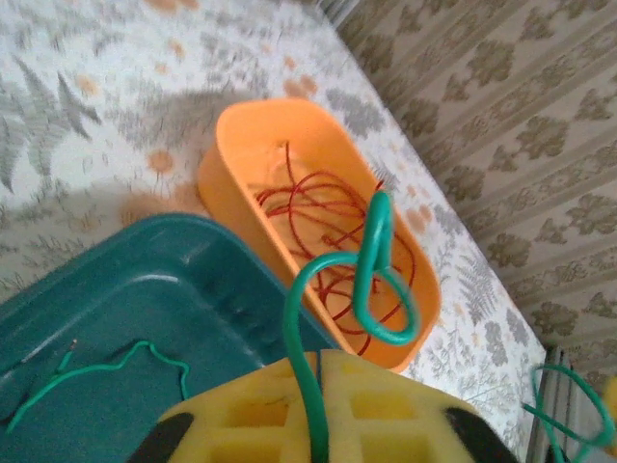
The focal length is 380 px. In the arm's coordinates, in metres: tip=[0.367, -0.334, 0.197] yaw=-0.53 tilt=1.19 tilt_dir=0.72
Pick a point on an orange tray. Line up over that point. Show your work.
Orange tray: at (242, 145)
Where the gripper would land: (125, 441)
Offset right in the picture ≈ 0.029 m
Offset up in the picture ≈ 0.235 m
Picture right, in the arm's axes = (cos(yaw), sin(yaw)) = (cos(-0.53), sin(-0.53)) = (0.863, -0.506)
Picture up, in the arm's axes = (-sin(yaw), cos(yaw)) = (0.506, 0.863)
Move = offset right × picture right + offset up × picture up = 0.029 × (0.863, -0.506) + 0.235 × (0.506, 0.863) = (0.144, 0.188) m
Target = tip + move = (0.367, -0.334) + (0.144, 0.188) = (0.511, -0.146) m
Distance to move = √(0.144² + 0.188²) = 0.237 m
Lined up before moving (within 0.02 m)? 0.237 ≥ 0.02, so no
